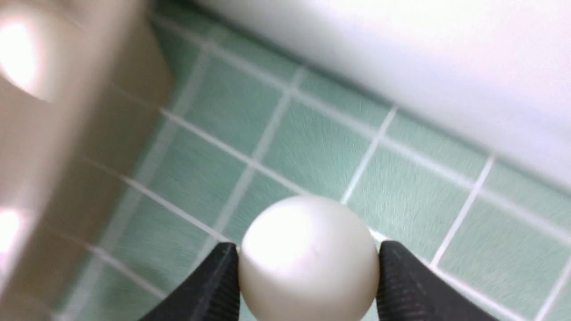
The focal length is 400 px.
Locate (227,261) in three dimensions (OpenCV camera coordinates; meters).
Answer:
(-0.017, 0.024, 0.104)

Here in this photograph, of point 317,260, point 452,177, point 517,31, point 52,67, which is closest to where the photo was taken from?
point 317,260

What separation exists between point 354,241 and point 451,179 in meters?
0.153

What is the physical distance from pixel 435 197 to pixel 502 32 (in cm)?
12.4

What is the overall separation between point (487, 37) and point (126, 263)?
0.737 ft

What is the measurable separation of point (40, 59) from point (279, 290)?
0.168 metres

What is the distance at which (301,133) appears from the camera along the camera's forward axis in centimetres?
25.1

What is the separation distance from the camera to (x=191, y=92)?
0.255 meters

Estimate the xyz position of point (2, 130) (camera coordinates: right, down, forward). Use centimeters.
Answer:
(-13.3, -1.7, 18.6)

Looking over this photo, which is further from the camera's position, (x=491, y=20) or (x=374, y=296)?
(x=491, y=20)

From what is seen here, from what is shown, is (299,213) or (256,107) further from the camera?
(256,107)

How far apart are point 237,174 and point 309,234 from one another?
15.4 centimetres

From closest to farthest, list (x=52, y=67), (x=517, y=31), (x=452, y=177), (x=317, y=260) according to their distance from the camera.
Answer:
(x=317, y=260) < (x=517, y=31) < (x=52, y=67) < (x=452, y=177)

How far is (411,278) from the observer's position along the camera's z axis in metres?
0.091

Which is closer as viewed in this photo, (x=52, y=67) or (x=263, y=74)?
(x=52, y=67)

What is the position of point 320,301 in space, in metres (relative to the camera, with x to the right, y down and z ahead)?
(0.006, 0.030, 0.092)

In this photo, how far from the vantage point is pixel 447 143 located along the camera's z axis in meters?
0.236

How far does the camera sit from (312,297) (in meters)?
0.092

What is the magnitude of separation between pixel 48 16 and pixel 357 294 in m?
0.189

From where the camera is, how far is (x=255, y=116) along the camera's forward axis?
0.832 ft

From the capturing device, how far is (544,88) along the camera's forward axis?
0.467 feet

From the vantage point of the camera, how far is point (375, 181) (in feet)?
0.790

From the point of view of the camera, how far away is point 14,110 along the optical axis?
0.613ft
